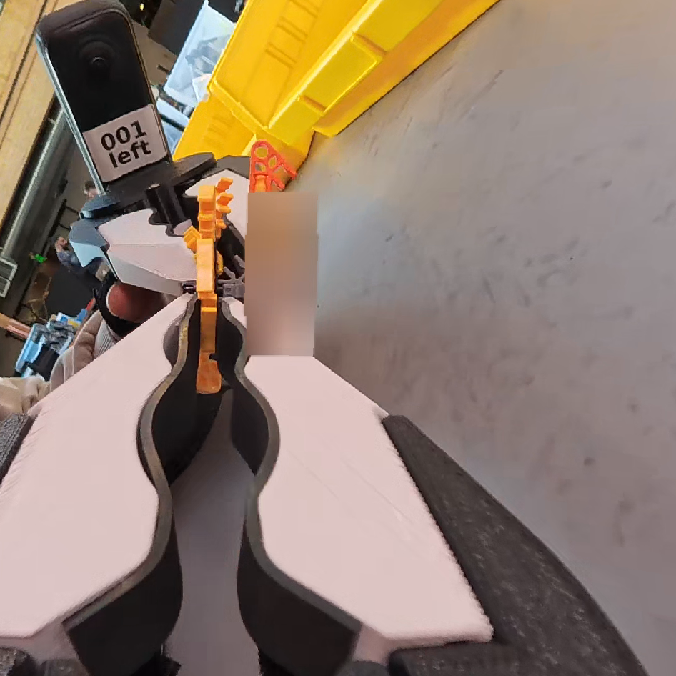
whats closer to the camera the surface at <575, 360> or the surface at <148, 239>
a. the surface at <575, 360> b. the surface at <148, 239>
a
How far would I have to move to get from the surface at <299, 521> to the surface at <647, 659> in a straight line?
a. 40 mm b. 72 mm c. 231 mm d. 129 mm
b
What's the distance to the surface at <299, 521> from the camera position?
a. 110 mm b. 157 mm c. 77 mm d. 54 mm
c
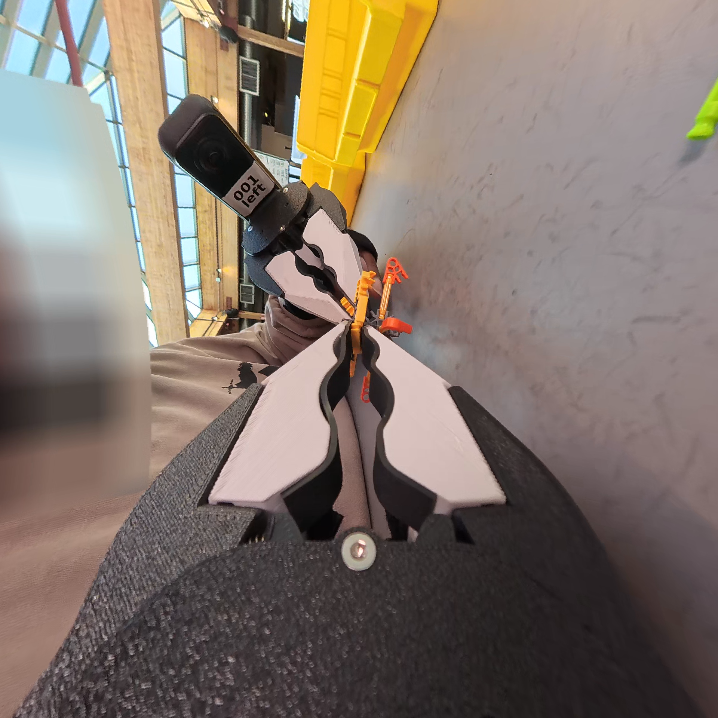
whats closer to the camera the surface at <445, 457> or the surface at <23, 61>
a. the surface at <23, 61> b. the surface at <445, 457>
b
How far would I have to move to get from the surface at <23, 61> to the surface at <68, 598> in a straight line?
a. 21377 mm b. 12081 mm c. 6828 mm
c
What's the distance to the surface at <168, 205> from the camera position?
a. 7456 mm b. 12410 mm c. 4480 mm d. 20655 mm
c
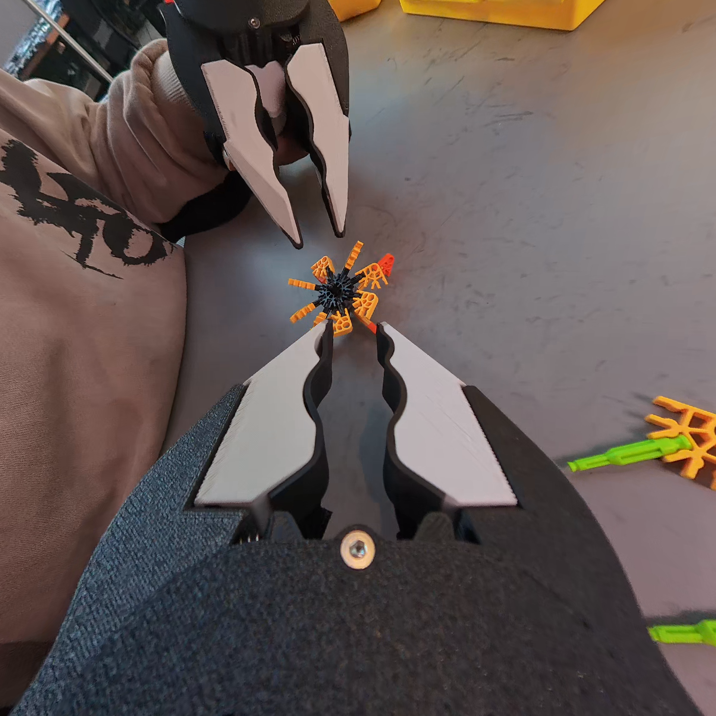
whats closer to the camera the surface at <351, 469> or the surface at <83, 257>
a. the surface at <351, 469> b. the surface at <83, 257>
a
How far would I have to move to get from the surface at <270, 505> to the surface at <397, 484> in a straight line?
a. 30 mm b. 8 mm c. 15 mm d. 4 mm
a
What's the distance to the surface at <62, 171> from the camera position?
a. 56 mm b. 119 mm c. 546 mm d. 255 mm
d
